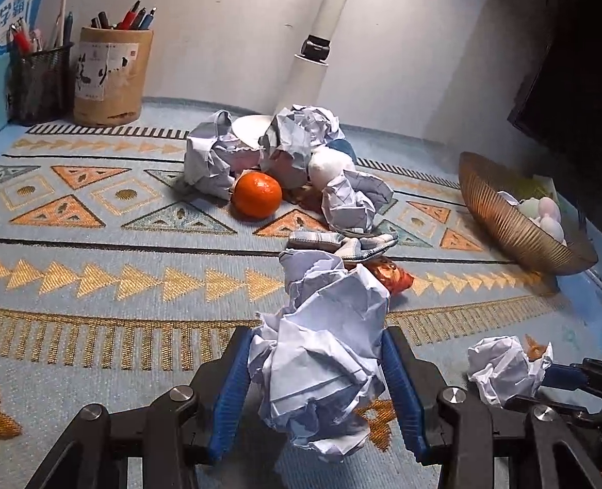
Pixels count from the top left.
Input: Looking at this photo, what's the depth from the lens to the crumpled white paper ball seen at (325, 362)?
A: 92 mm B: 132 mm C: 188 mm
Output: A
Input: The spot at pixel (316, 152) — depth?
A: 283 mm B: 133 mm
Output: A
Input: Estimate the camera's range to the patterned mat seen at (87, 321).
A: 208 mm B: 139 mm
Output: B
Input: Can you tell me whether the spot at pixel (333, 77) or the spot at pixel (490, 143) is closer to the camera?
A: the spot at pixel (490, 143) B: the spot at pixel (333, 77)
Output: B
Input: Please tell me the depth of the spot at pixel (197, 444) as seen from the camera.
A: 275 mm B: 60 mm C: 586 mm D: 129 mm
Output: B
